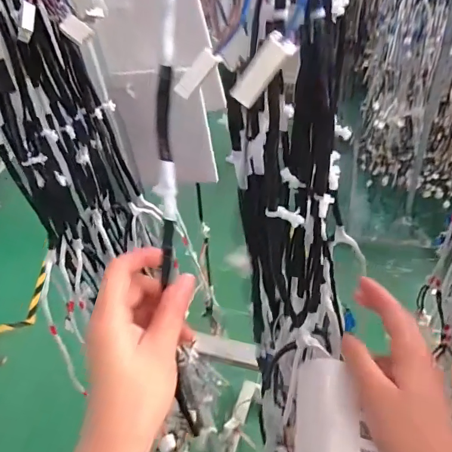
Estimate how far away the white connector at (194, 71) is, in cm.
22.6
